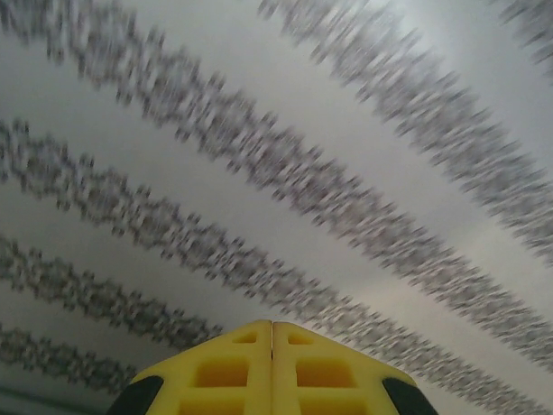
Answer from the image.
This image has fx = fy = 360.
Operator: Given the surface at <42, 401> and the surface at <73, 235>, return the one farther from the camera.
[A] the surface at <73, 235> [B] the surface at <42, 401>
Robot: B
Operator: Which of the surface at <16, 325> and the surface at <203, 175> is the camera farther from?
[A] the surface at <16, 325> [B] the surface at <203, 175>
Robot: A
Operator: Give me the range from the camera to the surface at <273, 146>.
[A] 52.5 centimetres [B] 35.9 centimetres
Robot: B
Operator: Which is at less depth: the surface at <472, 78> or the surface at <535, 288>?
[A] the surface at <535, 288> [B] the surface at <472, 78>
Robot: B
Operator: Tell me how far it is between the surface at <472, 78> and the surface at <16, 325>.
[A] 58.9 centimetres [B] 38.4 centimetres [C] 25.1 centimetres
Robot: A
